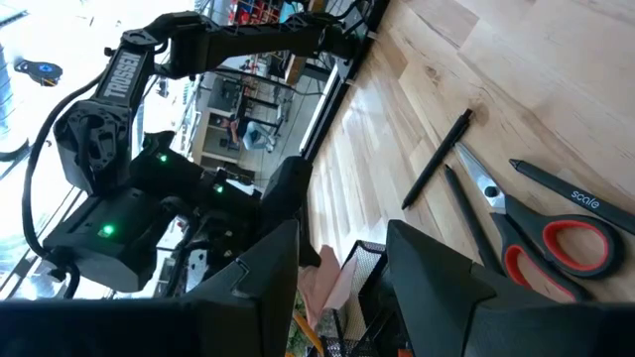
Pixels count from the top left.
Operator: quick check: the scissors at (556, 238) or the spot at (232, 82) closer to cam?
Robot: the scissors at (556, 238)
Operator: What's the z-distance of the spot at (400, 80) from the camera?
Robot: 0.513 meters
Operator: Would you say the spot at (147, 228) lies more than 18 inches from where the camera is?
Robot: no
